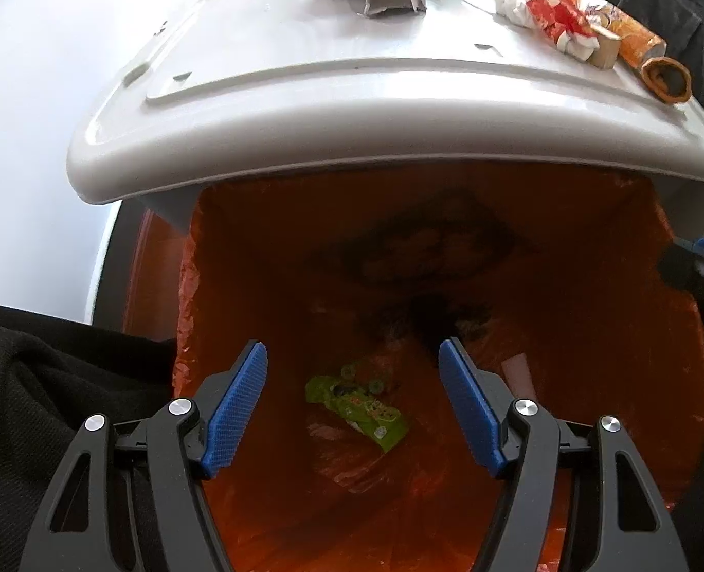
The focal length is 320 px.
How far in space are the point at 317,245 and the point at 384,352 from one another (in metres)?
0.20

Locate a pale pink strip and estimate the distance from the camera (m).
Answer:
[520, 370], 0.388 m

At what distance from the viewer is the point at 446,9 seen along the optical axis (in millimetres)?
196

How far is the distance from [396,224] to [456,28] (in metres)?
0.17

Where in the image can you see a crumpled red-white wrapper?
(546, 11)

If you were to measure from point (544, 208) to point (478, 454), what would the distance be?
212 mm

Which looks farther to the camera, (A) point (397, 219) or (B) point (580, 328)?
(B) point (580, 328)

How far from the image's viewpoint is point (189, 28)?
0.735 ft

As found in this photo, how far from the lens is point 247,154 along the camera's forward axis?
0.14m

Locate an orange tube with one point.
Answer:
(662,73)

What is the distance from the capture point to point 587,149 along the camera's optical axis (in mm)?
133

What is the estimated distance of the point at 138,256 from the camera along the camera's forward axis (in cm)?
53.3

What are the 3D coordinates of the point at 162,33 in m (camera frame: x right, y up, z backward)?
(-0.221, 0.284, -0.223)

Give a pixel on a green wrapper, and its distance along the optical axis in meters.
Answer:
[358,408], 0.340 meters

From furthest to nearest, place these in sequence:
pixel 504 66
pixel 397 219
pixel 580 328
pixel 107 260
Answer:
pixel 107 260 > pixel 580 328 > pixel 397 219 > pixel 504 66

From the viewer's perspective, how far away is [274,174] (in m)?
0.18

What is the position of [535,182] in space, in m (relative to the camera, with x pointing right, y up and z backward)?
(0.129, 0.071, -0.186)

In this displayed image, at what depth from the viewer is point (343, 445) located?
34.2 cm

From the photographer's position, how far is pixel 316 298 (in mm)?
353

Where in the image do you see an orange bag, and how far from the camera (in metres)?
[608, 252], 0.229 metres

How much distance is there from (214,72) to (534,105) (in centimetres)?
20.8

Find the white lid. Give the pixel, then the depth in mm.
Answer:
(302, 82), 155 mm
